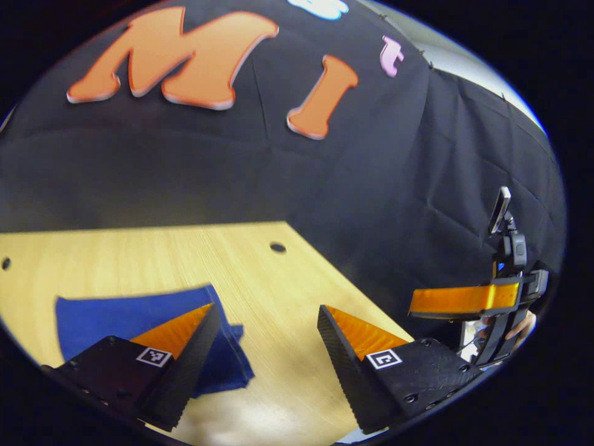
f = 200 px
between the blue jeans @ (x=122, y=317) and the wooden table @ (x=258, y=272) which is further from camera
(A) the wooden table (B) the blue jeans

(A)

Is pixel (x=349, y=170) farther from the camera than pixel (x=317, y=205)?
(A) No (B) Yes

(A)

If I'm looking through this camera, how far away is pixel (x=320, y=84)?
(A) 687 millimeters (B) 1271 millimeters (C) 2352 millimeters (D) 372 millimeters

(D)

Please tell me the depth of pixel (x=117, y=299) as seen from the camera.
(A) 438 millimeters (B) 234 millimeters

(B)

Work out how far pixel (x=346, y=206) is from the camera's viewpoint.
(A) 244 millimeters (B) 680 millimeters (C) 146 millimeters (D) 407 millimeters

(B)

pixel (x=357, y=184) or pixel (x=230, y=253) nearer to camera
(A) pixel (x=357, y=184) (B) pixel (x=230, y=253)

(B)

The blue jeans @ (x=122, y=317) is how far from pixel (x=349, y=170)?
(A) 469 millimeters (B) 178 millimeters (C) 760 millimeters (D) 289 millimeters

(C)

